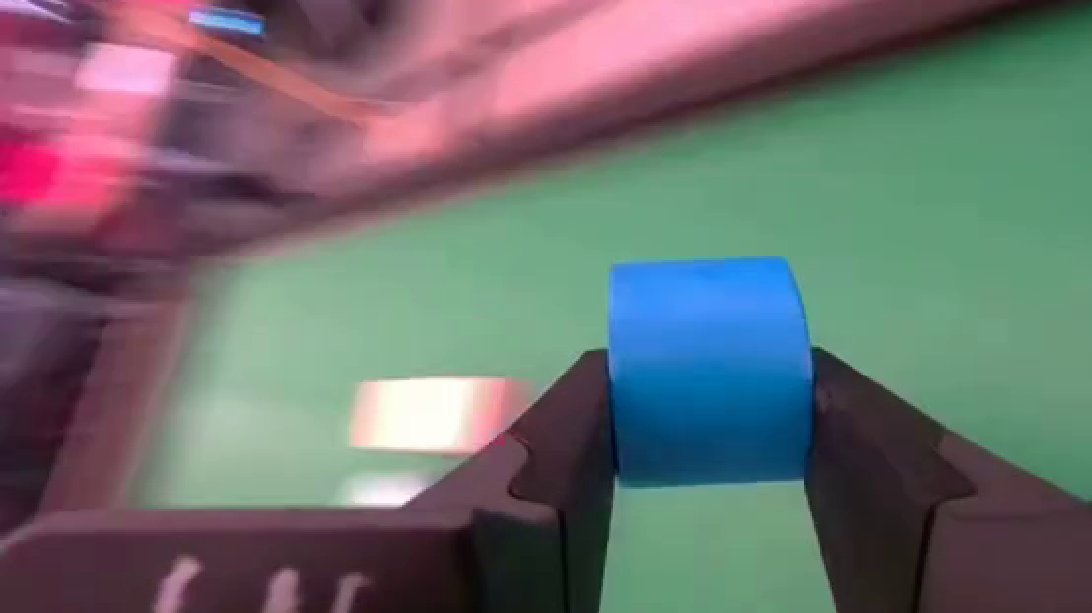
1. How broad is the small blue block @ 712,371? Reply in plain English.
In reality, the small blue block @ 712,371 is 0.029m wide.
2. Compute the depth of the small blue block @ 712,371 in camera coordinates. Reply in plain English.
In camera coordinates, the small blue block @ 712,371 has a depth of 0.093m.
